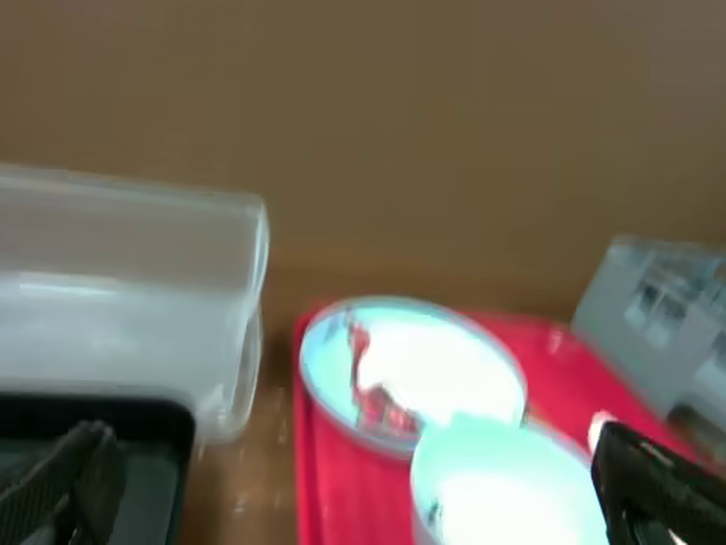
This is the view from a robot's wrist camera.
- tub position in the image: (71, 288)
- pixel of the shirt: not in frame
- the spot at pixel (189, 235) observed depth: 17.3 in
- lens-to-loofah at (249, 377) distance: no loofah in this image
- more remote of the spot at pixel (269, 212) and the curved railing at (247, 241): not visible
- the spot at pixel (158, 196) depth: 16.6 in
